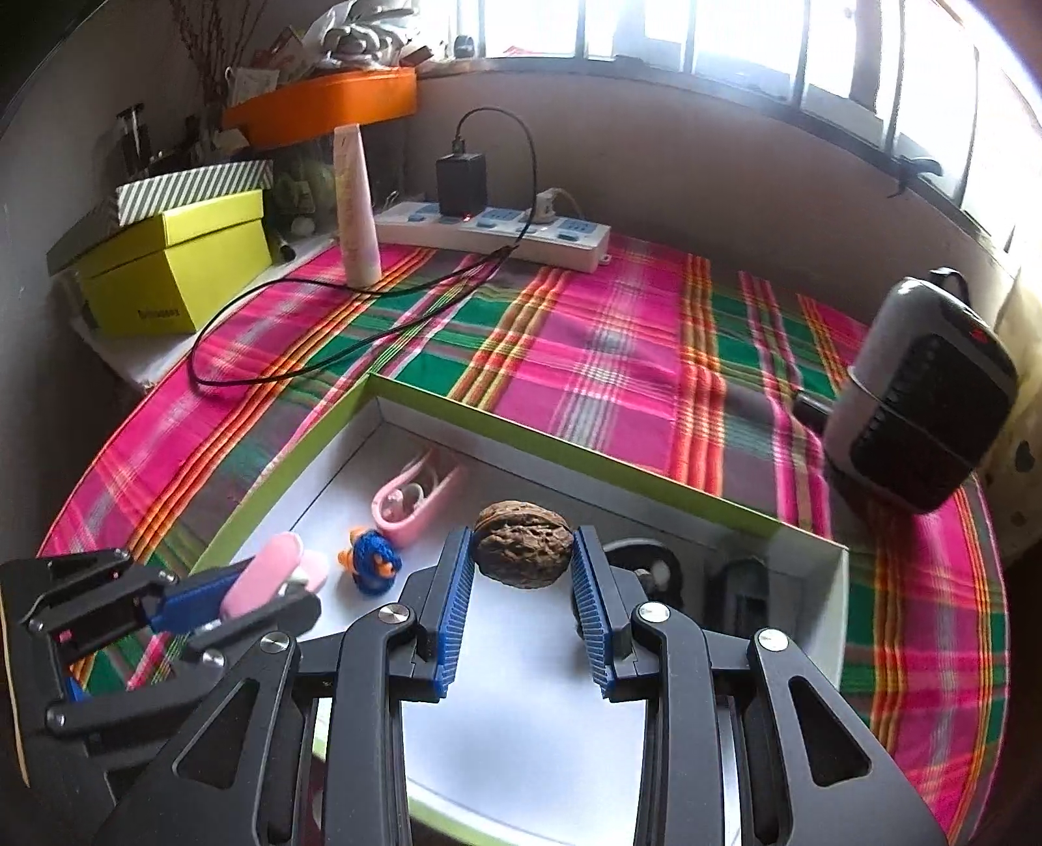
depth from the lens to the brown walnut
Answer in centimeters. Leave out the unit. 10.9
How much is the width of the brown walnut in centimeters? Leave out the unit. 2.8
